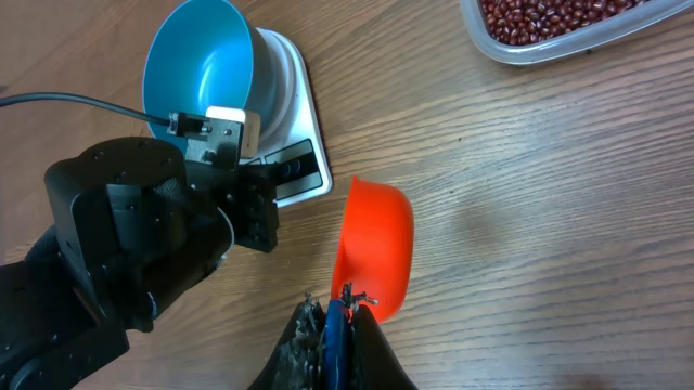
Of the two, point (519, 261) and the scoop located at (374, 249), the farther is point (519, 261).
Of the two, point (352, 311) and point (576, 155), the farther is point (576, 155).
Of the two, point (590, 134) and point (90, 281), the farther is point (590, 134).
Of the two, point (424, 235) and point (308, 85), the farther is point (308, 85).
The distance of the scoop located at (374, 249) from point (424, 235) is about 228 mm.
